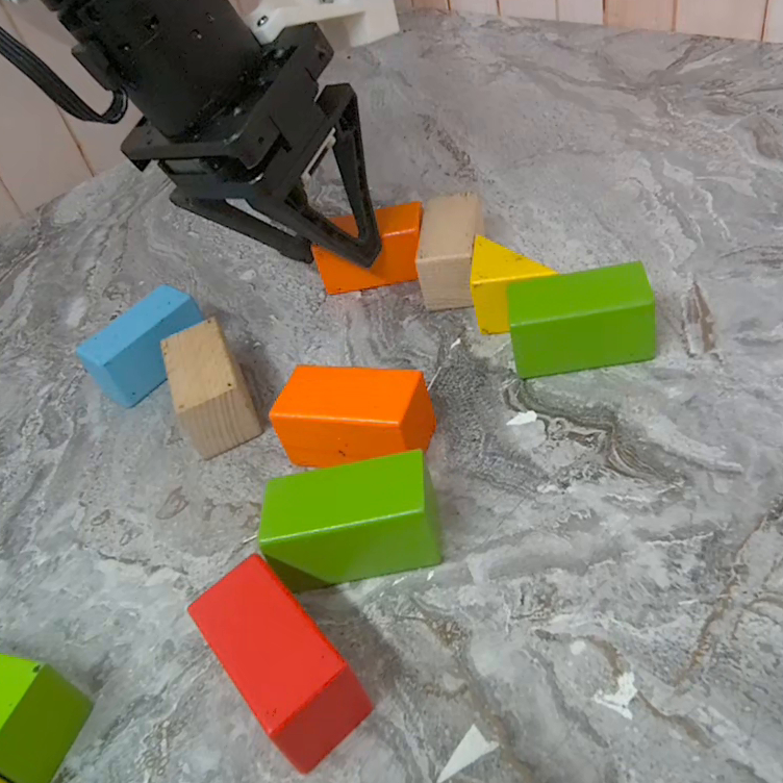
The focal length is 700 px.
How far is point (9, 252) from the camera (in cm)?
51.2
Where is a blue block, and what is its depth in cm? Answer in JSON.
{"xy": [124, 353], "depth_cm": 34.4}
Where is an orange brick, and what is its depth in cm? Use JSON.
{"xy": [347, 413], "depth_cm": 27.6}
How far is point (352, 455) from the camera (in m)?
0.288
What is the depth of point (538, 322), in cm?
29.3
